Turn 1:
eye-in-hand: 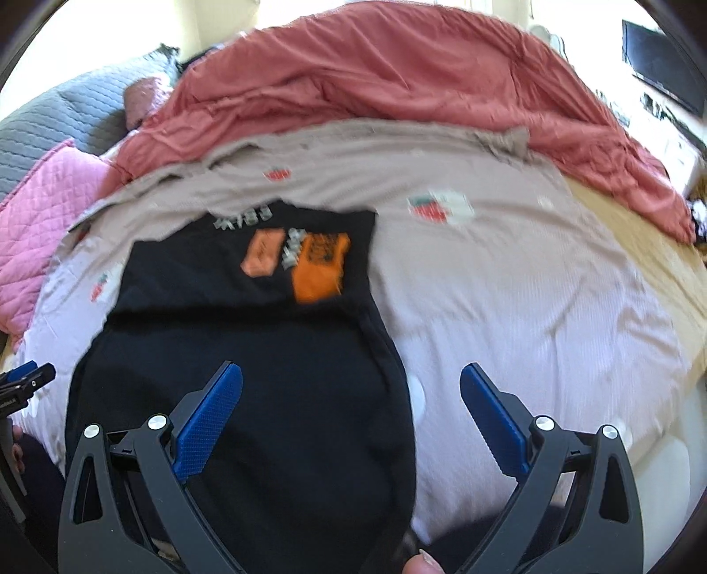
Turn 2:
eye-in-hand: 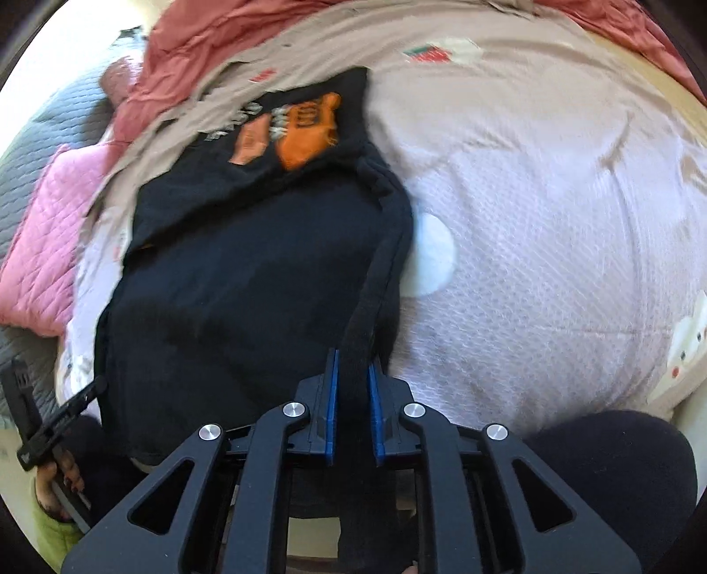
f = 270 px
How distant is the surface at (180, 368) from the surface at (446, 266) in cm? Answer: 20.8 centimeters.
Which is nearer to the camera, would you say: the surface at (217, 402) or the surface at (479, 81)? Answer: The surface at (217, 402).
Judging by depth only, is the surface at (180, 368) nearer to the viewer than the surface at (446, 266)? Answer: No.
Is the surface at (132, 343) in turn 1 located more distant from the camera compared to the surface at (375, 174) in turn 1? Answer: No.
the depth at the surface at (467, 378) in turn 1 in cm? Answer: 10.1 centimeters.
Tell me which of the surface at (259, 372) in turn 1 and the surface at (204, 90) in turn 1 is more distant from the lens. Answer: The surface at (204, 90) in turn 1.
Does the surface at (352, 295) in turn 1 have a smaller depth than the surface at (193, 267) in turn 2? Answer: No.
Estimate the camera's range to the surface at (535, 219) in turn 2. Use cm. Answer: 13.4 centimeters.
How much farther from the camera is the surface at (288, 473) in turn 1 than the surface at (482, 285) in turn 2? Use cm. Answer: 2.4 centimeters.
